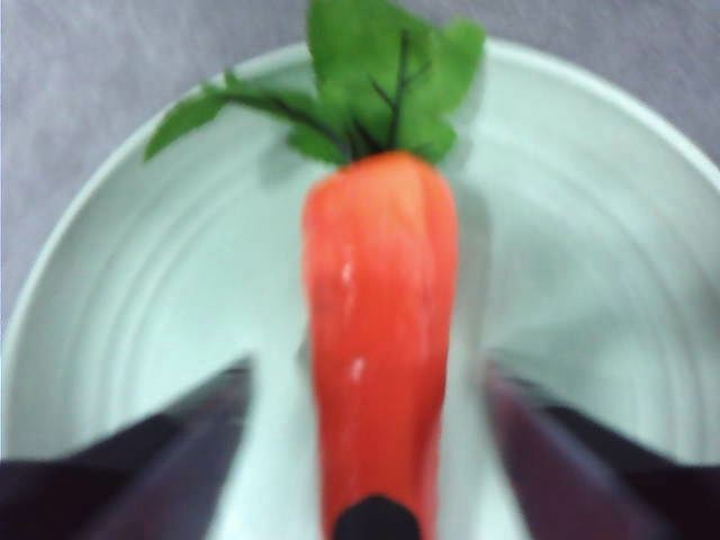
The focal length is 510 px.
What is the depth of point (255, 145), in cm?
16.5
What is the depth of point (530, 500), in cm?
10.5
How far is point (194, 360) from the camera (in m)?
0.156
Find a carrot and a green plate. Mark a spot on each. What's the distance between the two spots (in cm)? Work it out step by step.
Carrot: pixel (378, 219), depth: about 10.9 cm
Green plate: pixel (165, 275), depth: about 16.4 cm
Difference in the image plane: about 6.9 cm
Depth difference = 16.4 - 10.9 = 5.5 cm
Total distance = sqrt(difference in the image plane^2 + depth difference^2) = sqrt(6.9^2 + 5.5^2) = 8.8 cm
